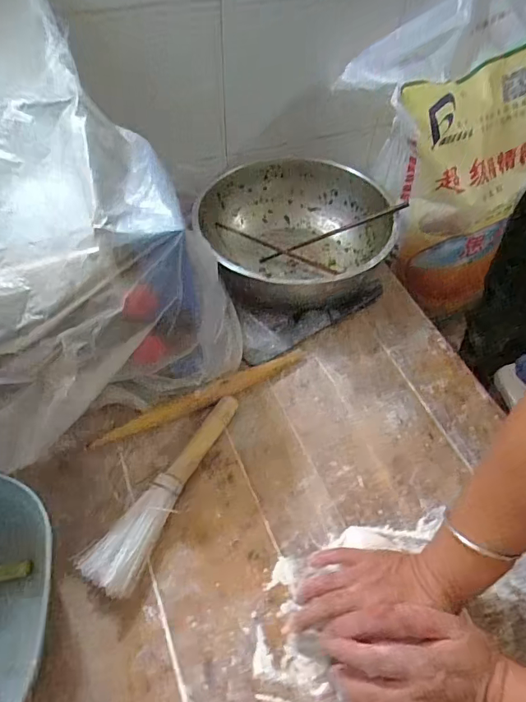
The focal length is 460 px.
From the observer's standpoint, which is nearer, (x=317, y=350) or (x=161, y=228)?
(x=161, y=228)

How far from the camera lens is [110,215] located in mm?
426

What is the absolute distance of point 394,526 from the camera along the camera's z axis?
1.707 ft

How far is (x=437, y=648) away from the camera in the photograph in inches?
14.97

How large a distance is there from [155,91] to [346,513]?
2.906 feet

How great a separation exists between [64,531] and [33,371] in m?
0.190

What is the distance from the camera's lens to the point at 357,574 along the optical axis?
1.449ft

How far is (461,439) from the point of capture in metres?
0.587

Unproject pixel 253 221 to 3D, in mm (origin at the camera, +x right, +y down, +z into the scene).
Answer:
(-17, -229, 816)

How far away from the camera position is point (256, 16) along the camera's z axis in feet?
2.268

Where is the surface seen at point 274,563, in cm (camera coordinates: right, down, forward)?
(1.2, 22.8, 49.5)

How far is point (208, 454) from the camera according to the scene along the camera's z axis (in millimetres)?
567

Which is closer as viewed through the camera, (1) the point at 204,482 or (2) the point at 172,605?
(2) the point at 172,605

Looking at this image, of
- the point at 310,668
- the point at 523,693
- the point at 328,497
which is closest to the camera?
the point at 523,693

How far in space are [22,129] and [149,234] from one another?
0.587ft

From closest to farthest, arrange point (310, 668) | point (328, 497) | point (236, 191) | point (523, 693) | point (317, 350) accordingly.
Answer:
1. point (523, 693)
2. point (310, 668)
3. point (328, 497)
4. point (317, 350)
5. point (236, 191)

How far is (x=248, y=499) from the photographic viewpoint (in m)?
0.536

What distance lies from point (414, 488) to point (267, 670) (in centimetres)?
25.0

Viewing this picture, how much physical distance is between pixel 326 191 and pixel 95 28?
0.443 meters

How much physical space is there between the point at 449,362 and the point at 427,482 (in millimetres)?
188

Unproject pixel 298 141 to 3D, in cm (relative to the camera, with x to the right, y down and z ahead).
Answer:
(7.2, -42.4, 93.5)

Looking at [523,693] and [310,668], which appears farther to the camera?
[310,668]

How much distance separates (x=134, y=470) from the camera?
549mm
